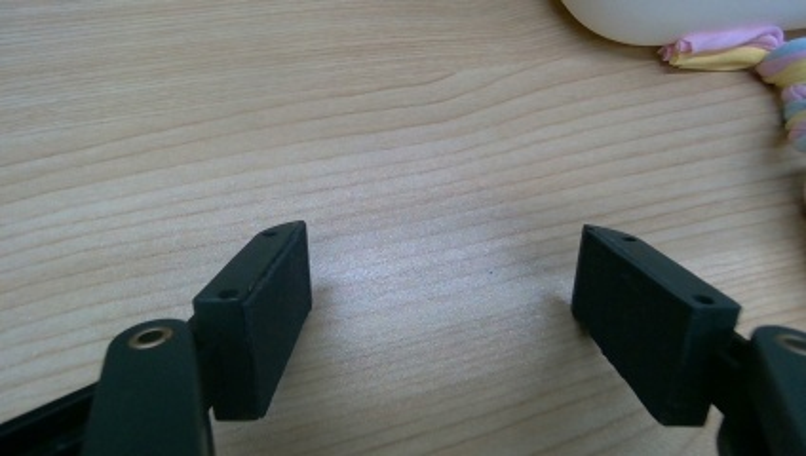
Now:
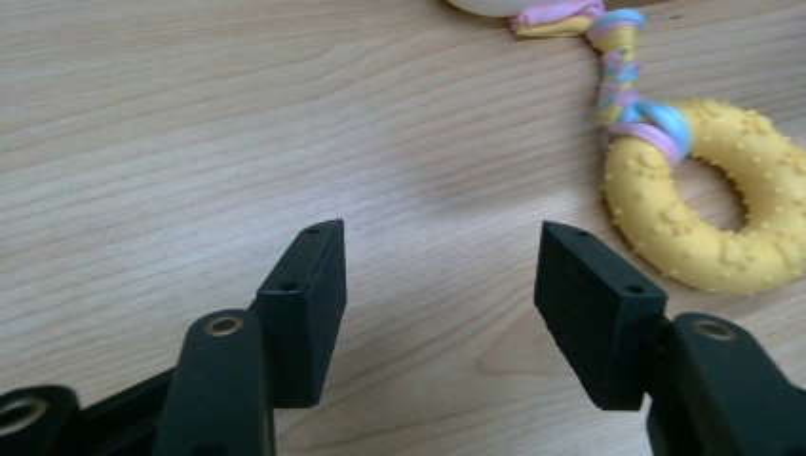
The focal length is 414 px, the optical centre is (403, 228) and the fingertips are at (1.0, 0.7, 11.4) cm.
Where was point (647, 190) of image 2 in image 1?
out of view
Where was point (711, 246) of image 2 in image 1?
out of view
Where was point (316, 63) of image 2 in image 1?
[440, 86]
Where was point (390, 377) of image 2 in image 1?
out of view
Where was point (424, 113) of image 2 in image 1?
[566, 144]
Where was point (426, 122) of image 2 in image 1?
[569, 155]
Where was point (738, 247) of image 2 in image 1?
out of view
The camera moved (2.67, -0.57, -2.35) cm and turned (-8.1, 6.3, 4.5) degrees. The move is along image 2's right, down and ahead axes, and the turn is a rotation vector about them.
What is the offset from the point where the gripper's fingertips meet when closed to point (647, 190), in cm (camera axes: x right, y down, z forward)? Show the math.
Match in image 1: out of view, so can't triangulate
Depth ~ 12.5 cm
Right of the camera = (x - centre x) * depth / focal length = (647 - 403) * 12.5 / 414 = 7.4 cm
Down from the camera = (y - centre y) * depth / focal length = (190 - 228) * 12.5 / 414 = -1.1 cm
Offset = (right, down, depth) - fingertips = (7.4, -1.1, 12.5) - (1.0, 0.7, 11.4) = (6.4, -1.8, 1.1) cm
Between the fingers? no
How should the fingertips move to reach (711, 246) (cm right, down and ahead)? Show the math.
Match in image 1: out of view, so can't triangulate
Depth ~ 11.9 cm
Right of the camera = (x - centre x) * depth / focal length = (711 - 403) * 11.9 / 414 = 8.9 cm
Down from the camera = (y - centre y) * depth / focal length = (246 - 228) * 11.9 / 414 = 0.5 cm
Offset = (right, down, depth) - fingertips = (8.9, 0.5, 11.9) - (1.0, 0.7, 11.4) = (7.9, -0.2, 0.5) cm
Between the fingers? no
